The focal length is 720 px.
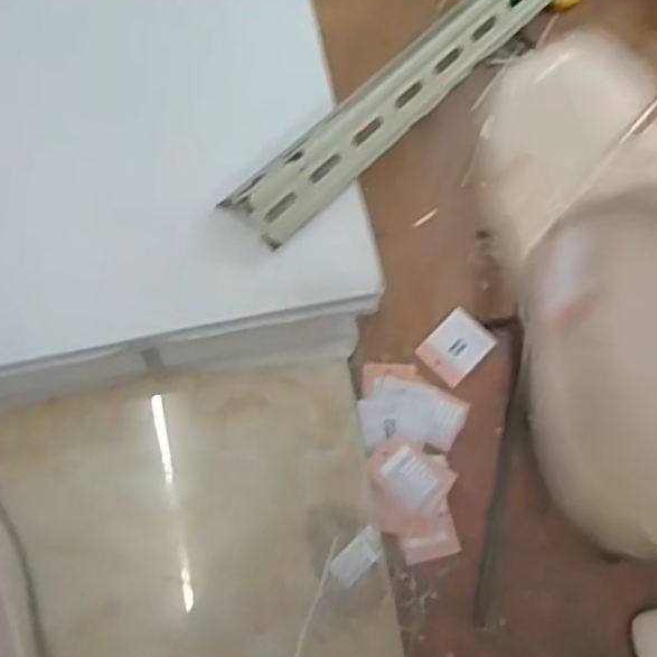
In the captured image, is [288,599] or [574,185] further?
[288,599]

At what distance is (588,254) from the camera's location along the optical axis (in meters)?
0.378

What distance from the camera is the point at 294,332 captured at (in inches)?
20.04

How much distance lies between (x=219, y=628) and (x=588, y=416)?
0.866ft

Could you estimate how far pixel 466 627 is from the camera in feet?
1.571

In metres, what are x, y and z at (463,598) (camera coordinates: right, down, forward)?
(0.090, 0.181, 0.486)

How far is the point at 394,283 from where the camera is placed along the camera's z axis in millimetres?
554

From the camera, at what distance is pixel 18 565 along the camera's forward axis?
1.434ft

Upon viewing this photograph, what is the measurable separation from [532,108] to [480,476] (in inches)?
10.30

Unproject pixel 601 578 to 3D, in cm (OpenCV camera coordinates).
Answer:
(18.2, 16.8, 50.0)

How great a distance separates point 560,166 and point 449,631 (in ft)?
0.992

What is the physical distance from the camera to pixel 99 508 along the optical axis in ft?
1.544

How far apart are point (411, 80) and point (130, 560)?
0.354 meters

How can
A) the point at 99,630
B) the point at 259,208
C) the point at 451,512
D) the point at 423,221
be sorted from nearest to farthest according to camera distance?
1. the point at 259,208
2. the point at 99,630
3. the point at 451,512
4. the point at 423,221

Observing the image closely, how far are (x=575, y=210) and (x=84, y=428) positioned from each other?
33.9cm

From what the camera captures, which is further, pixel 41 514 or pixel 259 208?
pixel 41 514

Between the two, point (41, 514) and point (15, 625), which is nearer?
point (15, 625)

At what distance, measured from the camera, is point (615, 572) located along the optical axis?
1.646ft

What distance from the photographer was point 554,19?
63.7 cm

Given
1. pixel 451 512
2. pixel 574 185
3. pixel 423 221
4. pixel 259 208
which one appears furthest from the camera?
pixel 423 221

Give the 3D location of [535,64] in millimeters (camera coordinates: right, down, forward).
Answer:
(95, -122, 357)

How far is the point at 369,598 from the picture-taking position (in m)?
0.471

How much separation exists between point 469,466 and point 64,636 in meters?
0.296
